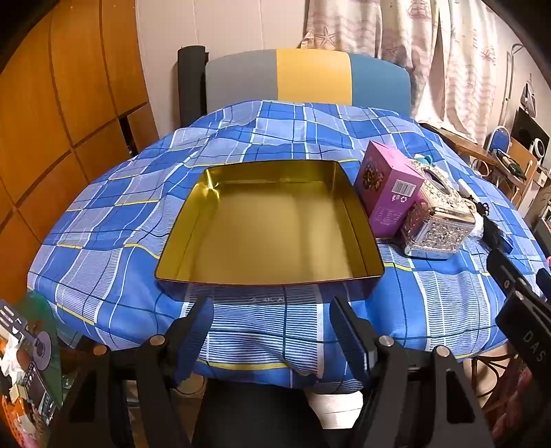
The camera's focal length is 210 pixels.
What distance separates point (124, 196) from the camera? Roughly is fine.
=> 477 mm.
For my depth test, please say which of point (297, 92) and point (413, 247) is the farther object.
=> Point (297, 92).
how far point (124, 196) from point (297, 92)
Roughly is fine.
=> 906 mm.
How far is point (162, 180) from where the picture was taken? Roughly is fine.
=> 472 mm.
